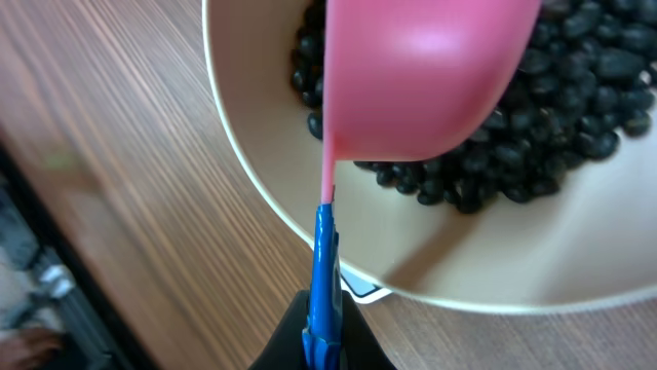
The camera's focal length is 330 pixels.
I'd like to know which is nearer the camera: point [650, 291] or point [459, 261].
point [650, 291]

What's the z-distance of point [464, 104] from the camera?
approx. 8 centimeters

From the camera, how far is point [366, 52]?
approx. 8 centimeters

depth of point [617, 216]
approx. 11 centimeters

